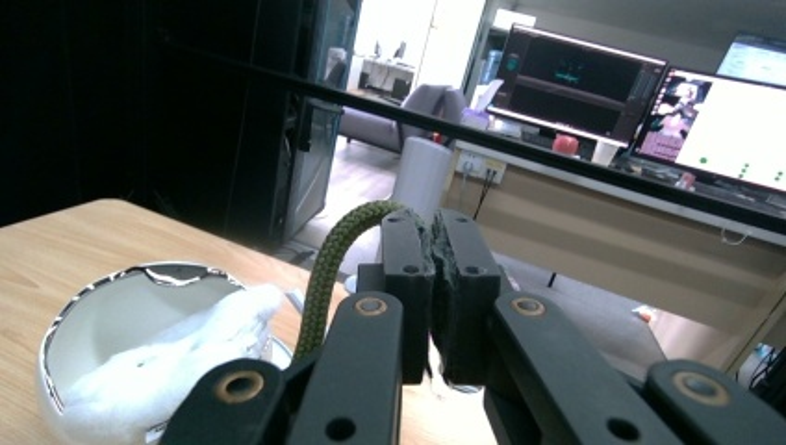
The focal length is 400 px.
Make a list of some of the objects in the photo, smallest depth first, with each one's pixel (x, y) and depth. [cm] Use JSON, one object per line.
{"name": "white bowl", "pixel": [119, 312], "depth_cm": 28.4}
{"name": "white power outlet", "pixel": [469, 164], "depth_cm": 149.1}
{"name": "computer monitor", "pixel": [712, 127], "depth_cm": 149.4}
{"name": "computer monitor", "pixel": [566, 84], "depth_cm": 158.4}
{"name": "gray sofa", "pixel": [447, 102], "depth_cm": 367.1}

